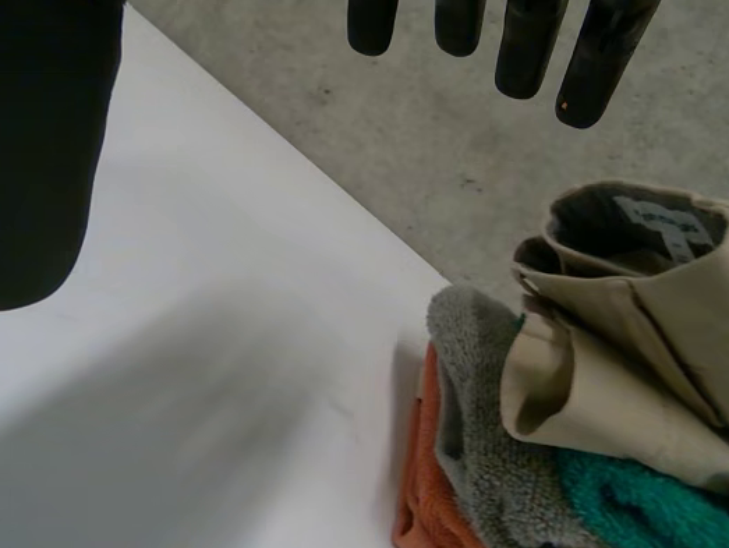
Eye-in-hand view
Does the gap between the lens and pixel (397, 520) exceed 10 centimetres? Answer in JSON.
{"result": true}
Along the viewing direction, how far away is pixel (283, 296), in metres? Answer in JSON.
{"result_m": 0.378}
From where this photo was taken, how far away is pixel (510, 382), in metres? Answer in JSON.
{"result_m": 0.206}
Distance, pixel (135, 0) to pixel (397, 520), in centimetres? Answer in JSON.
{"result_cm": 66.9}
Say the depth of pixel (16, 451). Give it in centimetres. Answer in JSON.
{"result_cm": 18.3}
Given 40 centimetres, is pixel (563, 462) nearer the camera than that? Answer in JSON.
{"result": true}
